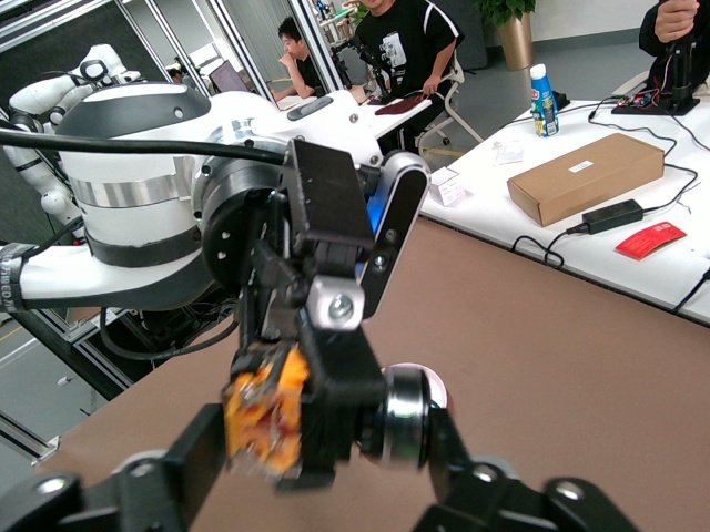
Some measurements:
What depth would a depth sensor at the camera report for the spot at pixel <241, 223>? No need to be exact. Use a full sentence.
The spot at pixel <241, 223> lies at roughly 22 cm from the camera.
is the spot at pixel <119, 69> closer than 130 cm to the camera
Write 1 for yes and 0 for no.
0
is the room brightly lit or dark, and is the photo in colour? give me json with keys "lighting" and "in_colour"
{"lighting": "bright", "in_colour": true}
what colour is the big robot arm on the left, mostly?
mostly white
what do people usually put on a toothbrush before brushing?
toothpaste
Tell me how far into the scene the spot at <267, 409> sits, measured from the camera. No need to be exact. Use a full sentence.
The camera is separated from the spot at <267, 409> by 13 cm.
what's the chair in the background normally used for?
it's for sitting on, like when working at a desk.
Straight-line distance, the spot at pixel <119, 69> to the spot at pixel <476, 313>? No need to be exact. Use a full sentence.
The Euclidean distance from the spot at pixel <119, 69> to the spot at pixel <476, 313> measures 215 cm.
